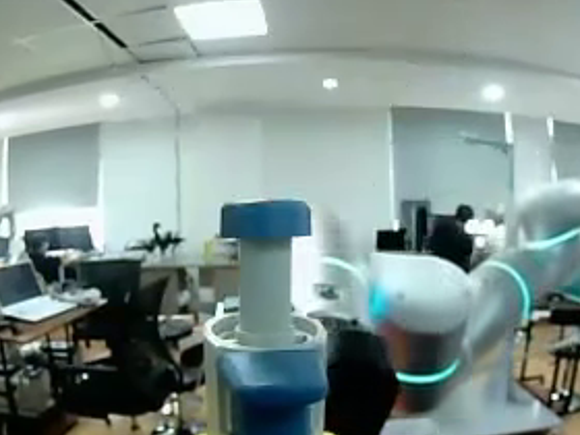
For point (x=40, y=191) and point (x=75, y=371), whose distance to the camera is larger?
point (x=40, y=191)
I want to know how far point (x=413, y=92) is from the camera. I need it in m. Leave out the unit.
4.68
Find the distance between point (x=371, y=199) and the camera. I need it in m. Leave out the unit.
5.30
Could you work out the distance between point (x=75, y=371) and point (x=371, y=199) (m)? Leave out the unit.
4.31
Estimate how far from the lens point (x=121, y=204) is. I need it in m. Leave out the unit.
5.31
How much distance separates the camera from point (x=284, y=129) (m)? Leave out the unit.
5.27
